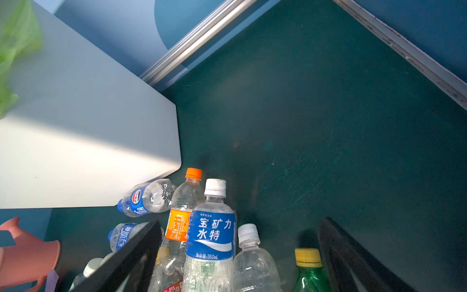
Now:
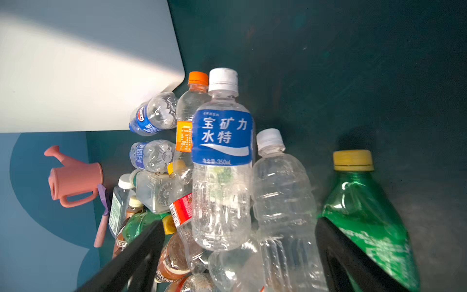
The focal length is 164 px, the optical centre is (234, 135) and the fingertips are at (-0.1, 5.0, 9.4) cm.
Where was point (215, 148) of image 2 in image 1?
[206, 245]
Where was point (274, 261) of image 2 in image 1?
out of view
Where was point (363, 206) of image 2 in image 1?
out of view
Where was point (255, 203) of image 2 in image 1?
out of view
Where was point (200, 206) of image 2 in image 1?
out of view
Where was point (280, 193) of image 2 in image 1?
[255, 287]
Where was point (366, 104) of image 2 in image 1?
[314, 212]
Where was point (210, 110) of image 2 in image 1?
[205, 212]
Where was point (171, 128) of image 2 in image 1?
[160, 211]
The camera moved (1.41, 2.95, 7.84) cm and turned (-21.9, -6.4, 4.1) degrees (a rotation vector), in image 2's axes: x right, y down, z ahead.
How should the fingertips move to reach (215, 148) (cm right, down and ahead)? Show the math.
In image 1: (206, 245)
Lens distortion: small, but non-square pixels can throw off triangulation
Depth ~ 14.2 cm
Right of the camera = (x - centre x) * depth / focal length = (215 - 234) * 14.2 / 164 = -1.6 cm
Down from the camera = (y - centre y) * depth / focal length = (148 - 135) * 14.2 / 164 = 1.1 cm
Offset = (right, down, depth) - fingertips = (-1.6, 1.1, 14.2) - (-0.1, 5.0, 9.4) = (-1.5, -3.9, 4.8) cm
Would the fingertips close on that exact spot? no
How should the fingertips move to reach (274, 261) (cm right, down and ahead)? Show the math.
In image 1: out of view, so can't triangulate
Depth ~ 13.6 cm
Right of the camera ~ 3.4 cm
Down from the camera ~ 9.9 cm
Offset = (right, down, depth) - fingertips = (3.4, 9.9, 13.6) - (-0.1, 5.0, 9.4) = (3.5, 4.9, 4.2) cm
Would the fingertips close on that exact spot? no
